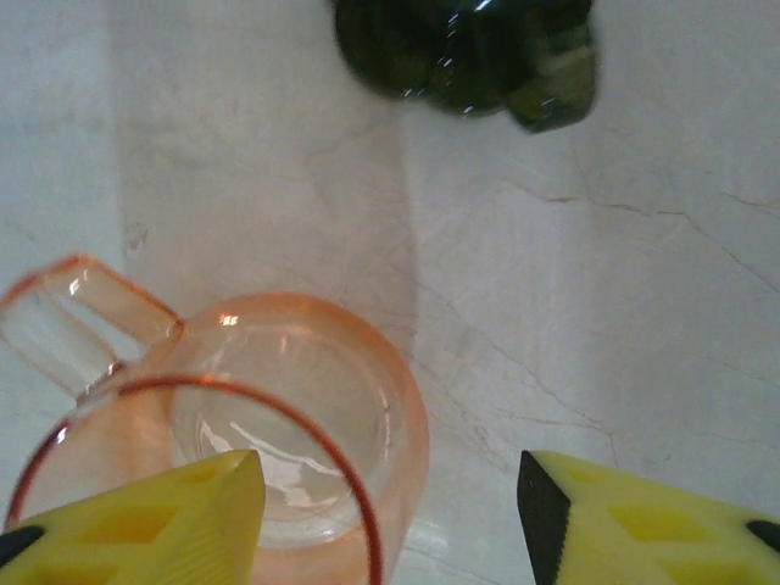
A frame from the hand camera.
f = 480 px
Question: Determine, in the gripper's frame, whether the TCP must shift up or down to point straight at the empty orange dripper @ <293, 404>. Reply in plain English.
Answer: It's down.

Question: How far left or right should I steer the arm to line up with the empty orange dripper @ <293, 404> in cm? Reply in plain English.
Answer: From here, 3.5 cm to the left.

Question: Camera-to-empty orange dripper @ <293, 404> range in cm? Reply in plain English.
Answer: That's 17.6 cm.

